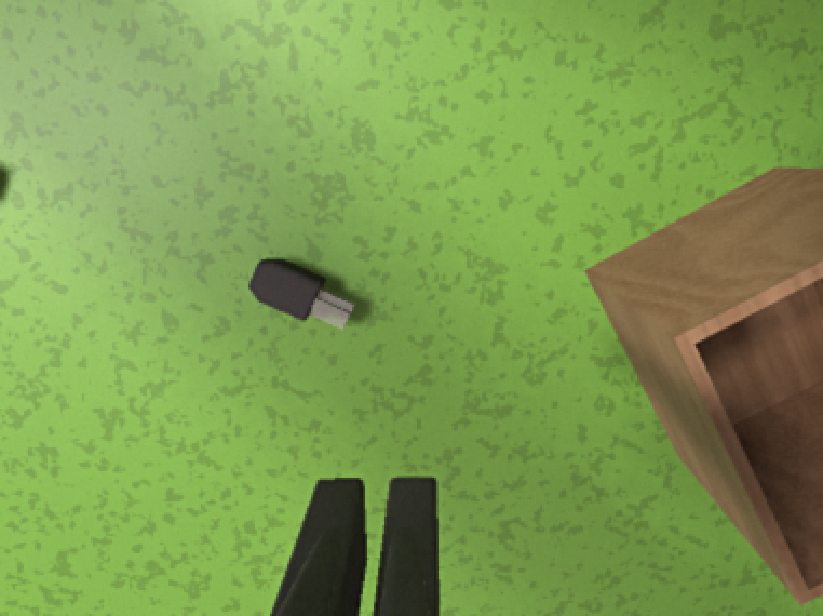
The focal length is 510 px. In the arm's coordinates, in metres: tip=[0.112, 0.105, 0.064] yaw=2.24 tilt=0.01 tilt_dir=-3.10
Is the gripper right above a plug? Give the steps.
Plug: at (299, 292)
Where the gripper would land: (408, 309)
Gap right in the picture: about -0.042 m
Gap up in the picture: about 0.011 m
Picture right, in the arm's axes = (cos(yaw), sin(yaw)) = (cos(2.24), sin(2.24)) = (-0.620, 0.784)
Picture up, in the arm's axes = (-sin(yaw), cos(yaw)) = (-0.784, -0.620)
Move = gap right * picture right + gap up * picture up = -0.042 * (-0.620, 0.784) + 0.011 * (-0.784, -0.620) = (0.017, -0.040) m
Target = tip + move = (0.112, 0.105) + (0.017, -0.040) = (0.129, 0.065) m
Length of the move = sqrt(0.017^2 + (-0.040)^2) = 0.043 m
Lined up (within 0.02 m)? 0.043 >= 0.02, so no
